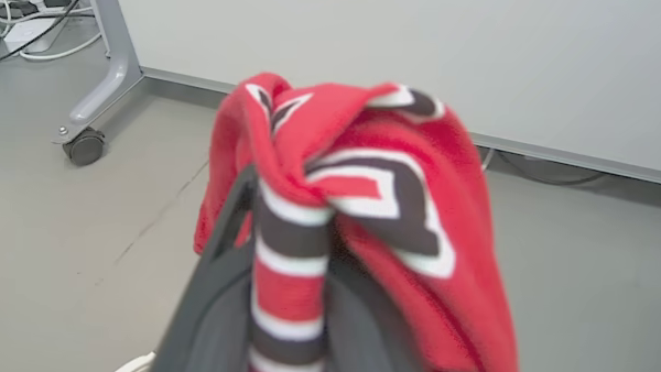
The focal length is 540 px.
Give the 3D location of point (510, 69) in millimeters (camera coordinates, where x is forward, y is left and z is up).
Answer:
(663, -218, 143)

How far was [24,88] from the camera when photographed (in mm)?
1019

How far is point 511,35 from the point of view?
0.631 meters

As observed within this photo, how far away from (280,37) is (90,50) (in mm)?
573

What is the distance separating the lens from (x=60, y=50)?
1.118m

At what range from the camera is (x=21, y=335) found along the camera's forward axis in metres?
0.640

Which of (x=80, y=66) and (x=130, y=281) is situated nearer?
(x=130, y=281)

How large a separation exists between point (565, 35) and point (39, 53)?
1035 mm

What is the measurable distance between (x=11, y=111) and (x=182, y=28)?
0.417 metres

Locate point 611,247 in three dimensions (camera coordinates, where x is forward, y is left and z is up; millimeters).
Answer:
(709, -356, -77)

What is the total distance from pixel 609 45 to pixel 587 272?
0.899 ft

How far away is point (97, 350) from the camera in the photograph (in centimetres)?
62.6

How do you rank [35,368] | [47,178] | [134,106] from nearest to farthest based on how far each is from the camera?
1. [35,368]
2. [47,178]
3. [134,106]

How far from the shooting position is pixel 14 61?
1094 millimetres

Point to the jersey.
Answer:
(402, 221)

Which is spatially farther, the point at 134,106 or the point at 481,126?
the point at 134,106

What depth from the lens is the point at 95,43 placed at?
112.6 centimetres

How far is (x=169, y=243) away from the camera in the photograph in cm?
73.3
